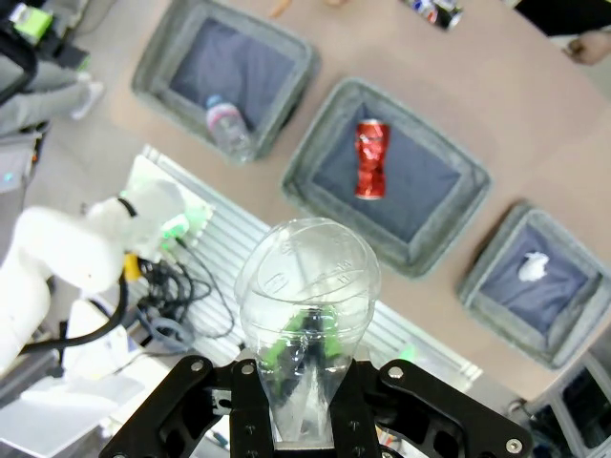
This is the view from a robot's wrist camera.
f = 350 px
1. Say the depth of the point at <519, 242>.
Looks like 551 millimeters.
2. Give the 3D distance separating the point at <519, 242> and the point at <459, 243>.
Roughly 118 millimeters.
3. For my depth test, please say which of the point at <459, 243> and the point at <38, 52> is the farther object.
The point at <459, 243> is the farther one.
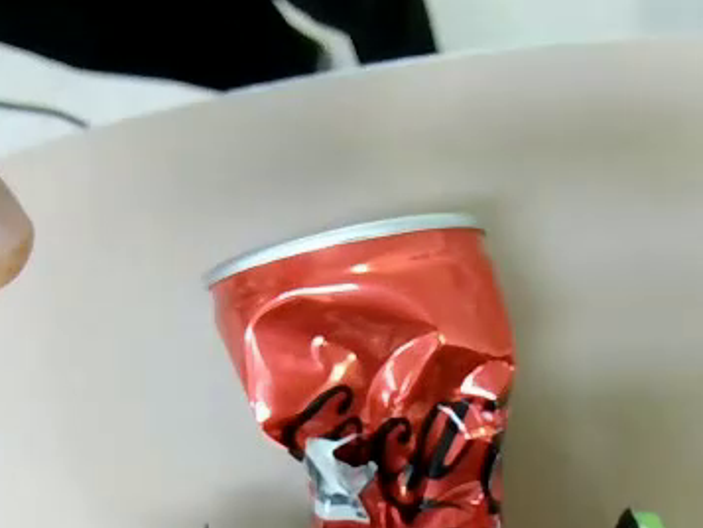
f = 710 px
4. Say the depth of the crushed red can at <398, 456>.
Looks like 107 millimeters.
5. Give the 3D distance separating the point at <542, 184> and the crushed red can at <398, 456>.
Roughly 67 millimeters.
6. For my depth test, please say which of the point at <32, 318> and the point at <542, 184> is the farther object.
The point at <32, 318> is the farther one.
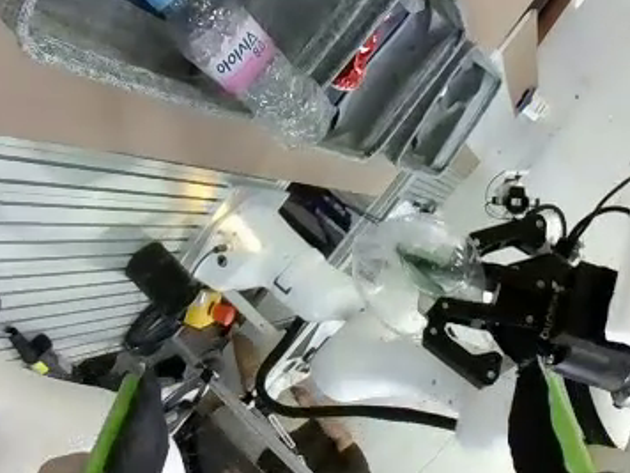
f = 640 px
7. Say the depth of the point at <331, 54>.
Looks like 554 millimeters.
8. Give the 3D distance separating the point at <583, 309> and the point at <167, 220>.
Roughly 765 millimeters.
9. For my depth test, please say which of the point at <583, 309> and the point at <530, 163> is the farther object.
The point at <530, 163> is the farther one.
